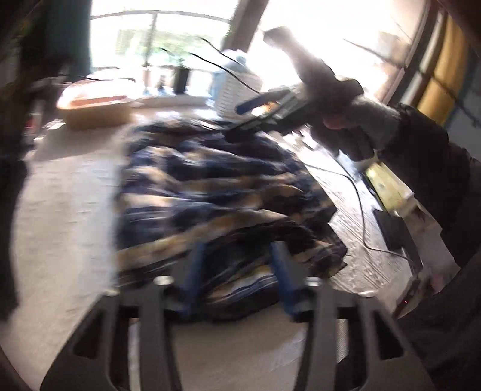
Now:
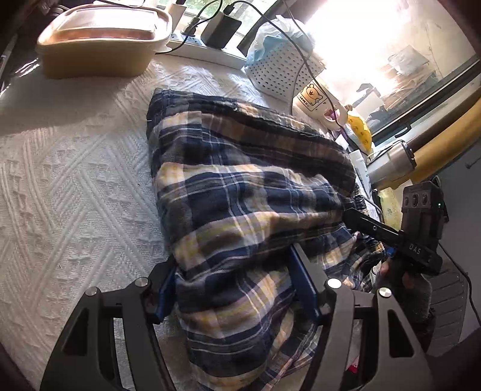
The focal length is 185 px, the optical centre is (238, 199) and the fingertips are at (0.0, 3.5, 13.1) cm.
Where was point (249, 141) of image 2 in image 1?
[175, 144]
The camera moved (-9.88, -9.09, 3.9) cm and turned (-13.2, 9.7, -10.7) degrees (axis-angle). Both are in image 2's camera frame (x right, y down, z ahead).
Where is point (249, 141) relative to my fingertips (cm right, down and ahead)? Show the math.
In image 1: (175, 144)
Lens distortion: too large to triangulate
Depth: about 13.7 cm
Right of the camera: about 0.9 cm
Down from the camera: about -4.5 cm
From the fingertips = (right, down, depth) - fingertips = (0.9, -4.5, 13.7) - (0.0, 3.5, 13.1) = (0.9, -8.0, 0.6) cm
Between the fingers? no
